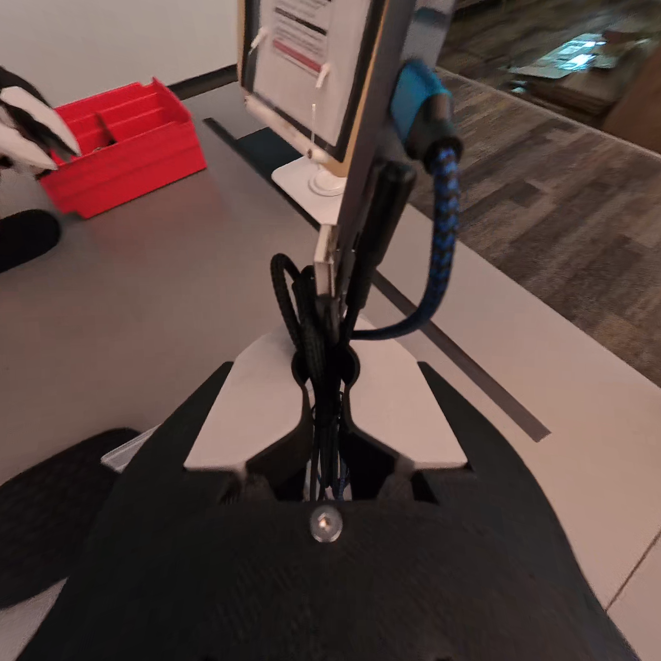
Question: Tell which is farther away: the point at <410, 393> or the point at <219, 321>.
Answer: point at <219, 321>

Question: What's the distance from my viewpoint to the point at <505, 188>? (Unit: metres)
Answer: 1.63

Question: Can you tell how far the point at <618, 20> is from the camera? (Unit: metres)
Answer: 2.80

Question: How far is the point at <421, 354> from where the picture was taken? (Unit: metres)
Answer: 0.39

